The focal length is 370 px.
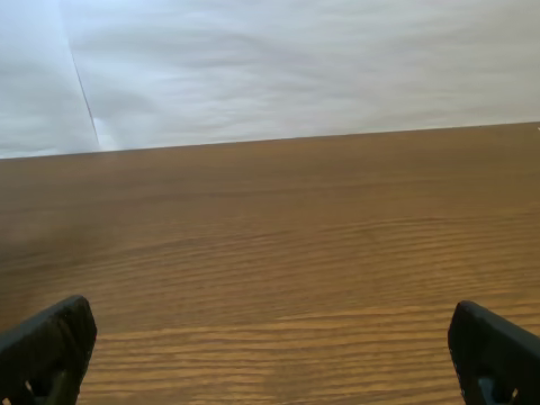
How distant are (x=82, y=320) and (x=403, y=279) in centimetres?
30.4

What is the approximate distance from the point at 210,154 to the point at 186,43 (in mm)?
166

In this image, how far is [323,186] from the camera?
0.491 metres

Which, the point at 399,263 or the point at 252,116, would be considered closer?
the point at 399,263

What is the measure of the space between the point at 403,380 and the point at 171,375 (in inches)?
6.58

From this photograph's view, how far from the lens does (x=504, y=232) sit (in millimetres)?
394

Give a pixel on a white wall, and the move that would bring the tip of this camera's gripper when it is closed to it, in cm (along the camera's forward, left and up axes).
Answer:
(306, 68), offset (47.2, -5.5, 23.8)

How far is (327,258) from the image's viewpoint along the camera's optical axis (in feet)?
1.217

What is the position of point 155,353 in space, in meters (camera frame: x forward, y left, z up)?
(0.284, 0.089, -0.118)

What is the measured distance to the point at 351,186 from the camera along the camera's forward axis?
488mm

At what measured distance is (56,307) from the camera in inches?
3.42

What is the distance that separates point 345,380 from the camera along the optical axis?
0.849 feet

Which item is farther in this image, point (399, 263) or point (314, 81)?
point (314, 81)

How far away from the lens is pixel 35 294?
344 mm

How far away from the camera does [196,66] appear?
0.556 meters

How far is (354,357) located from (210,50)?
1.514 ft

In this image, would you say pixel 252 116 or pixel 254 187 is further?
pixel 252 116

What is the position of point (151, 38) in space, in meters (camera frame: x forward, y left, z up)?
(0.530, 0.171, 0.236)
